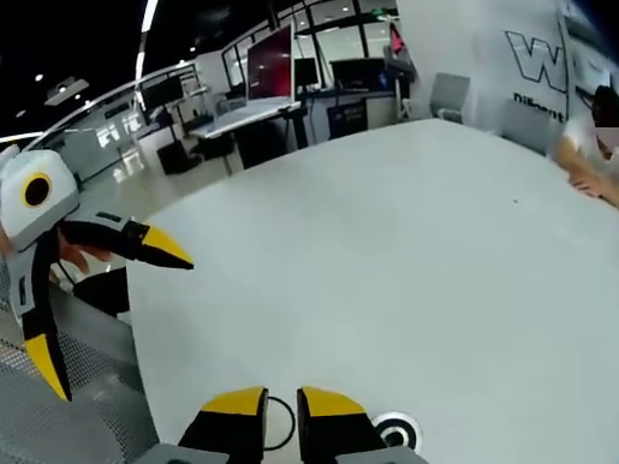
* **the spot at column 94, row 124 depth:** 344.3 cm
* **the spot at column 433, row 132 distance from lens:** 71.6 cm
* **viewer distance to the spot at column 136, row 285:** 27.8 cm
